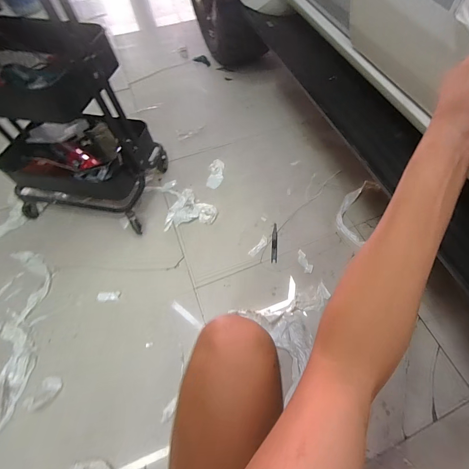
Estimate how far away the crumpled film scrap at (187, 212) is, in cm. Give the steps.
Edge pixels: (167, 212), (217, 212)
True span across the line of sight: about 18.9 cm
Span in pixels = 217 - 167 = 50 px
Focal length: about 280 px
Depth = focal length * true span / span in pixels = 280 * 18.9 / 50 = 105.8 cm
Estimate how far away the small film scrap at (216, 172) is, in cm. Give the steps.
Edge pixels: (218, 159), (213, 189)
True span across the line of sight: about 12.7 cm
Span in pixels = sqrt((218 - 213)^2 + (189 - 159)^2) = 30 px
Depth = focal length * true span / span in pixels = 280 * 12.7 / 30 = 118.5 cm
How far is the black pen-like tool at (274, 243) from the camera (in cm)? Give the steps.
Edge pixels: (274, 223), (273, 262)
True span across the line of sight: about 13.7 cm
Span in pixels = sqrt((274 - 273)^2 + (262 - 223)^2) = 39 px
Depth = focal length * true span / span in pixels = 280 * 13.7 / 39 = 98.4 cm
